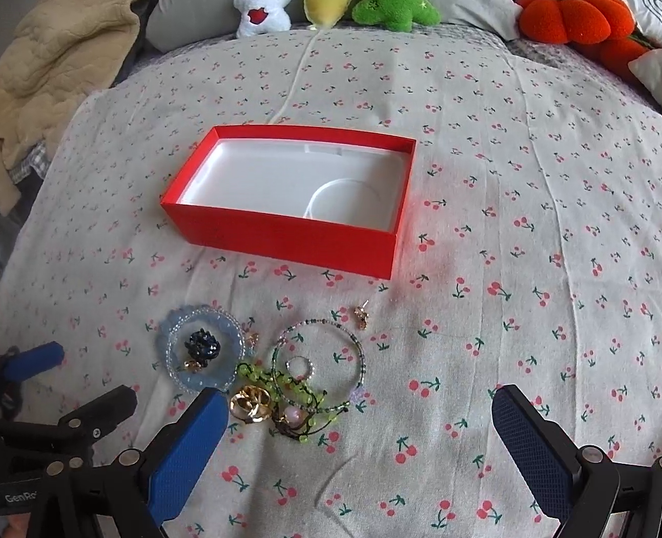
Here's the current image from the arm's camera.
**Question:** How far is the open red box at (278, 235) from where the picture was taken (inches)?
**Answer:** Roughly 8.2 in.

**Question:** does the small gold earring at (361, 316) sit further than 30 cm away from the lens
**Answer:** No.

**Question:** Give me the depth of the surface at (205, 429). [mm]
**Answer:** Roughly 86 mm.

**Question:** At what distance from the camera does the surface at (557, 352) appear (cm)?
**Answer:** Roughly 16.9 cm.

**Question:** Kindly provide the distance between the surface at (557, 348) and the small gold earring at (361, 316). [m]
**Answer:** Roughly 0.140 m.

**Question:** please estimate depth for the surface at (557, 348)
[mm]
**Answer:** Roughly 170 mm.

